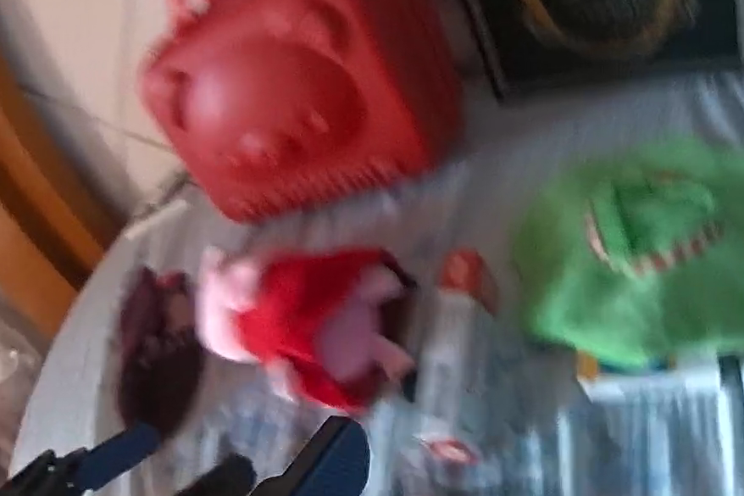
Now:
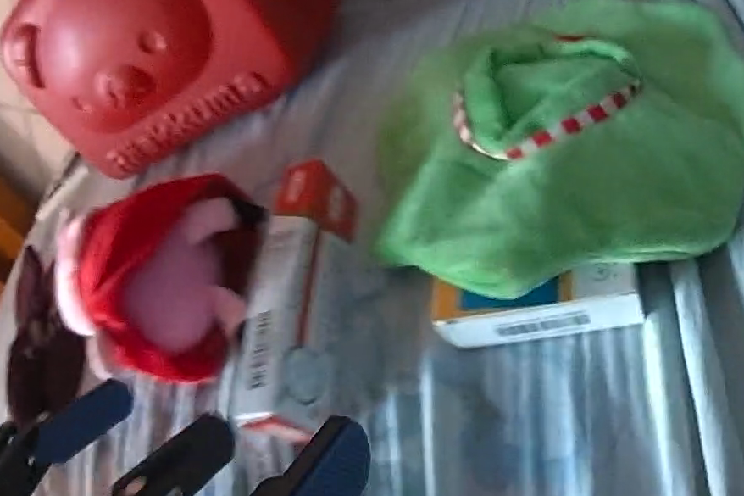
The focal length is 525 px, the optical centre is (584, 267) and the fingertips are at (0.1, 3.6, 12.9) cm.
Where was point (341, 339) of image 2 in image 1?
[491, 389]
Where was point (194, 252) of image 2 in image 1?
[364, 307]
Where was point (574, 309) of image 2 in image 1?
[674, 378]
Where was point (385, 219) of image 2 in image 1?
[534, 304]
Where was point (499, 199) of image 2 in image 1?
[629, 301]
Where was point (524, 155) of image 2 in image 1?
[645, 272]
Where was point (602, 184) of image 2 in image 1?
[698, 296]
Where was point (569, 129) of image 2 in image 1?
[677, 256]
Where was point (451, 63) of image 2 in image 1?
[576, 184]
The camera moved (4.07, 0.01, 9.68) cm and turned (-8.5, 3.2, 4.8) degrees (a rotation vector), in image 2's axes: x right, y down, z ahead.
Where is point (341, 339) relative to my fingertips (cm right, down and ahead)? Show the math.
Match in image 1: (491, 389)
Lens distortion: too large to triangulate
Estimated depth ≈ 22.4 cm
Right of the camera ≈ -11.3 cm
Down from the camera ≈ 3.4 cm
From the fingertips = (right, down, depth) - fingertips = (-11.3, 3.4, 22.4) - (0.1, 3.6, 12.9) = (-11.4, -0.2, 9.5) cm
Is that point where the fingertips would close? no
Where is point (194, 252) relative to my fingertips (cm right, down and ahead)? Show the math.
Match in image 1: (364, 307)
Lens distortion: too large to triangulate
Estimated depth ≈ 21.1 cm
Right of the camera ≈ -19.7 cm
Down from the camera ≈ -0.8 cm
From the fingertips = (right, down, depth) - fingertips = (-19.7, -0.8, 21.1) - (0.1, 3.6, 12.9) = (-19.8, -4.4, 8.2) cm
Is that point where the fingertips would close? no
